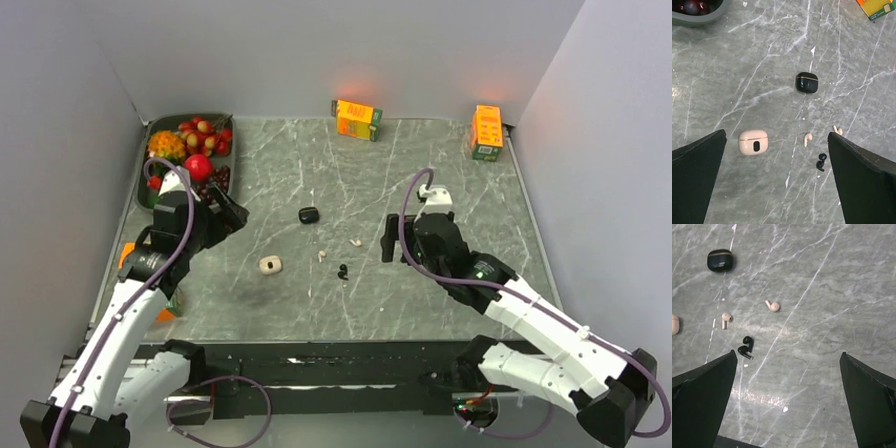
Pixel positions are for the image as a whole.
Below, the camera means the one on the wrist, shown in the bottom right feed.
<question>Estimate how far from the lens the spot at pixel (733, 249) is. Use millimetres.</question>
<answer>Close to 390 millimetres.</answer>
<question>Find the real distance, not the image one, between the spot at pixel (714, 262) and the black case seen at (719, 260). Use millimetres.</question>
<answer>The distance is about 11 millimetres.</answer>
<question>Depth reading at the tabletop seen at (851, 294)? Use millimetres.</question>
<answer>It's about 319 millimetres away.</answer>
